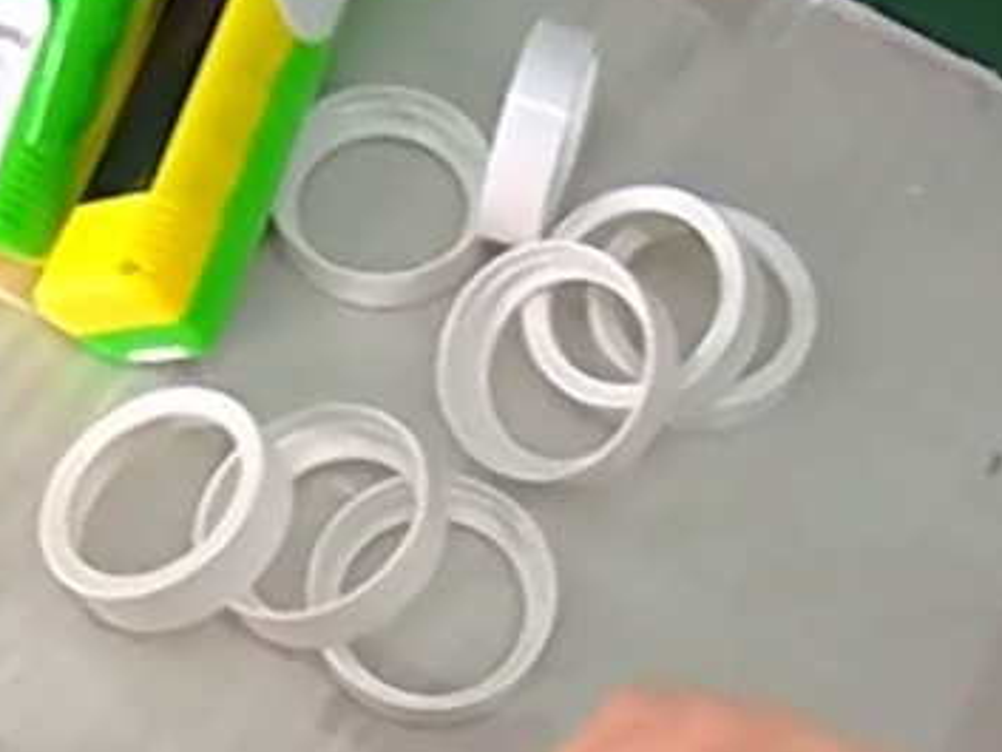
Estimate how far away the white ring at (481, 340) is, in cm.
39.6
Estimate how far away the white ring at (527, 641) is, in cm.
39.4
